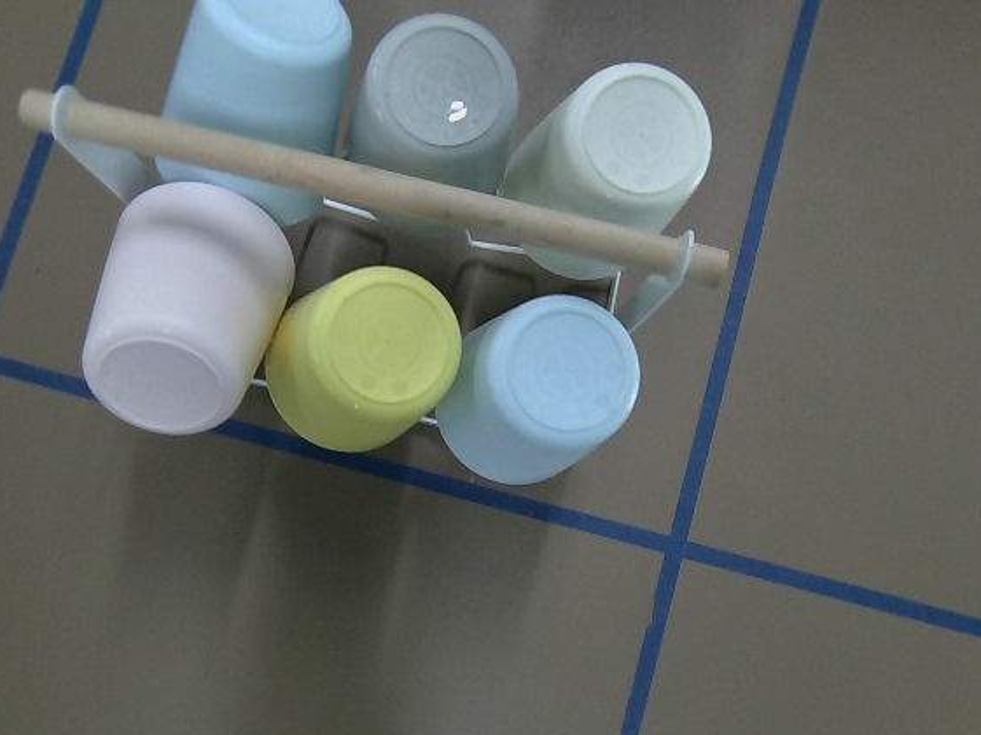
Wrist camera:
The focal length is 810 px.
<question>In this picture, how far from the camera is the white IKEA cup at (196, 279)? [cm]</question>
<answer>30.0cm</answer>
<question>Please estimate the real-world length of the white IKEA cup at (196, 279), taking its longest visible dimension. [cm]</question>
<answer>9.9cm</answer>
